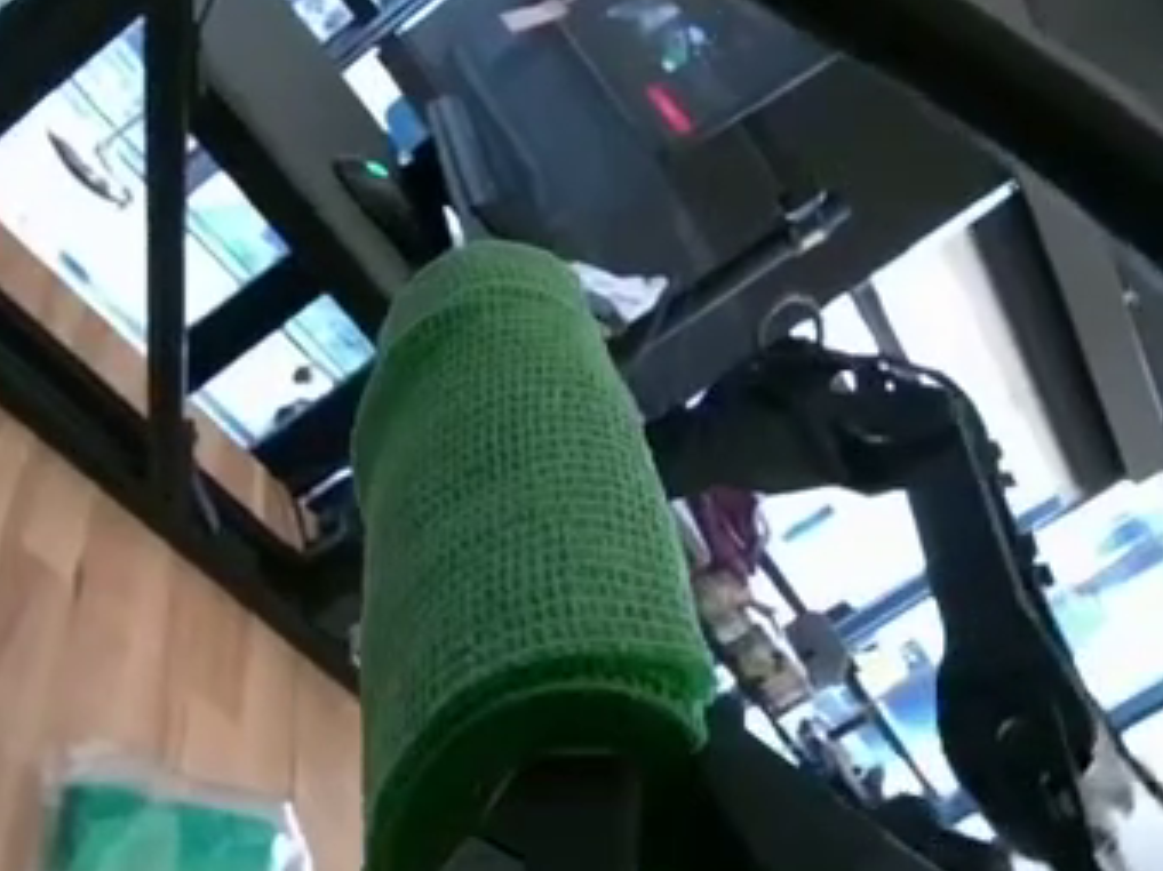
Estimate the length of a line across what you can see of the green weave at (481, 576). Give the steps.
Actual size ≈ 3.4 cm
Endpoints: (364, 579), (683, 571)
Apparent size = √((683 - 364)² + (579 - 571)²) = 319 px
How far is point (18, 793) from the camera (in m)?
0.469
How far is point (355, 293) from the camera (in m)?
0.995
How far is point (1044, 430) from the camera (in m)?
4.030
